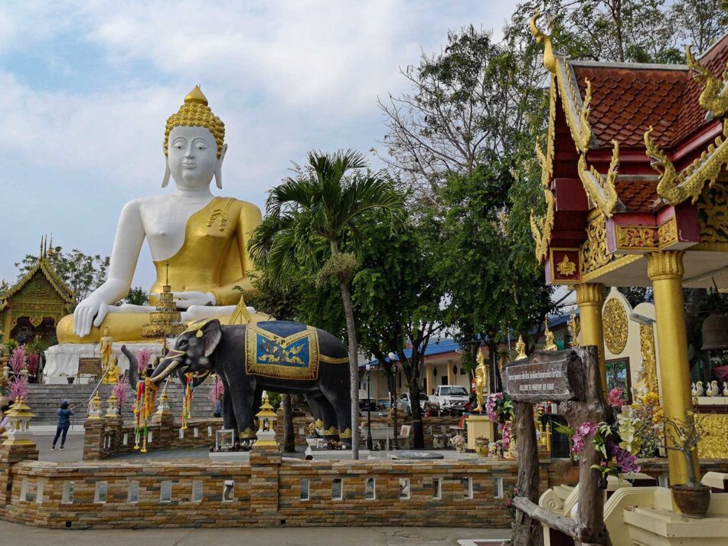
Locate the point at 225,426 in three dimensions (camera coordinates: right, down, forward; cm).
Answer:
(-320, 356, 1579)

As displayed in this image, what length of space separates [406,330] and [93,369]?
623 inches

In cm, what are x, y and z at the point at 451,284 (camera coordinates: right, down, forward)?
(252, 33, 1982)

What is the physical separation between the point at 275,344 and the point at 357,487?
20.3 ft

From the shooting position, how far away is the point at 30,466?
365 inches

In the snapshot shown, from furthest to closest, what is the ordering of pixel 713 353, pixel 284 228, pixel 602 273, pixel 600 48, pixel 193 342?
pixel 713 353 → pixel 600 48 → pixel 193 342 → pixel 284 228 → pixel 602 273

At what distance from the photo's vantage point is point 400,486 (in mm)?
9119

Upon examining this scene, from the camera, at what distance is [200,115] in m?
29.8

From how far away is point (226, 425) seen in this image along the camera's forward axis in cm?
1579

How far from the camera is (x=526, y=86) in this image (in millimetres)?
21523

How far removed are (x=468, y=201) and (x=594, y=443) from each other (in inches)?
689

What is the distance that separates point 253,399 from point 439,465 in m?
6.76

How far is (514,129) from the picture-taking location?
1066 inches

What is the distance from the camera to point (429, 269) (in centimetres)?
2001

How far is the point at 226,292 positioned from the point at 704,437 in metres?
22.8

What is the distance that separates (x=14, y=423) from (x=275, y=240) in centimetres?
516

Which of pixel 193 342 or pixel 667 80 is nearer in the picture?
pixel 667 80

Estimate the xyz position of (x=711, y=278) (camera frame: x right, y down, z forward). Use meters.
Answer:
(4.08, 0.06, 8.09)

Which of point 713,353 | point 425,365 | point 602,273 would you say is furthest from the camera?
point 425,365

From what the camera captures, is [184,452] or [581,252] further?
[184,452]

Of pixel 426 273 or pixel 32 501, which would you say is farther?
pixel 426 273

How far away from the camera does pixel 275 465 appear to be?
9033 millimetres

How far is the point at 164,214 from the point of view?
30143 millimetres
